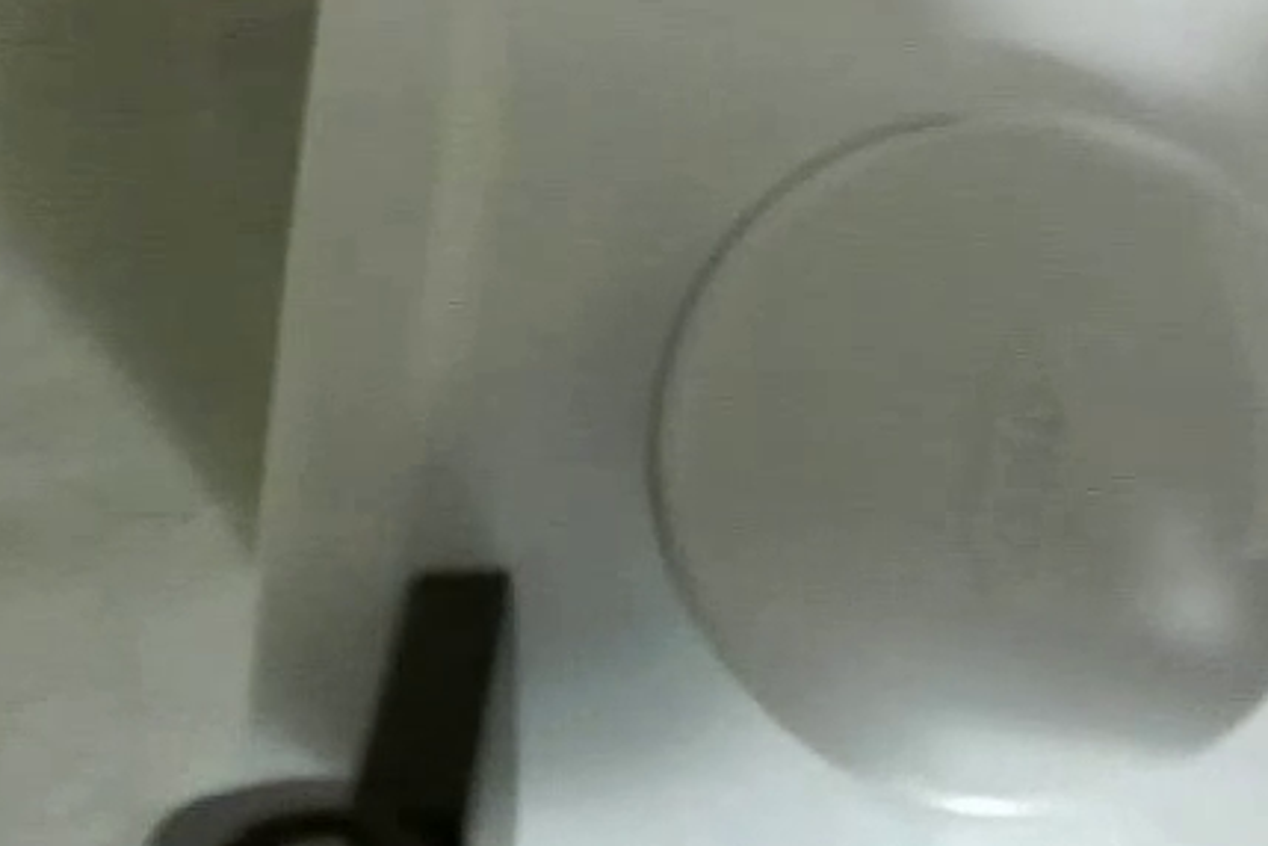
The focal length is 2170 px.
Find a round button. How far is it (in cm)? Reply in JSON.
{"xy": [1006, 397], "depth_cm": 17.0}
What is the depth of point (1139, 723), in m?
0.171
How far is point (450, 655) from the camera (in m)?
0.140
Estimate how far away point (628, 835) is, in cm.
17.4
